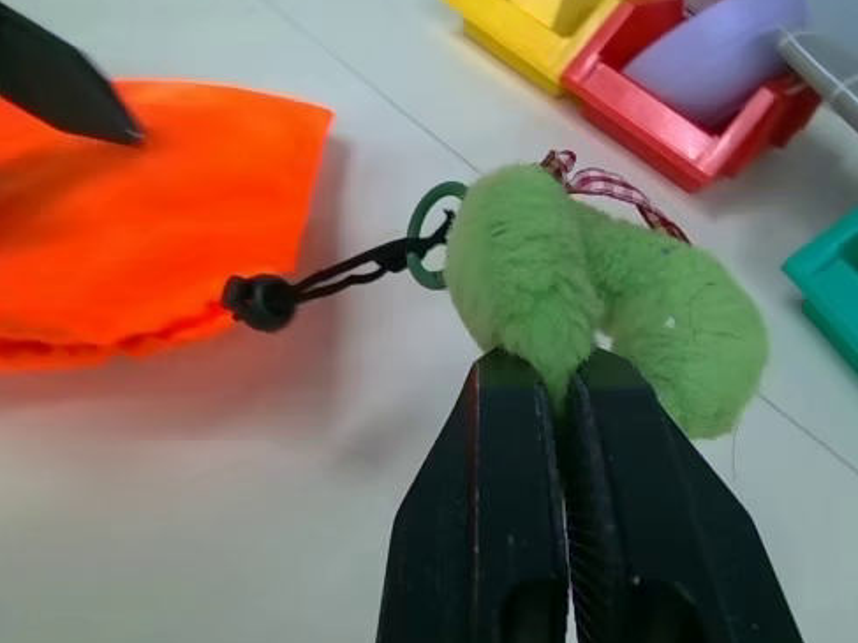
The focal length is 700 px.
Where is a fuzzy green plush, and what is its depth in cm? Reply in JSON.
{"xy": [545, 272], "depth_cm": 9.6}
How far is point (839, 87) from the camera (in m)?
0.361
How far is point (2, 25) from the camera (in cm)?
22.1
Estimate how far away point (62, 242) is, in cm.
25.5
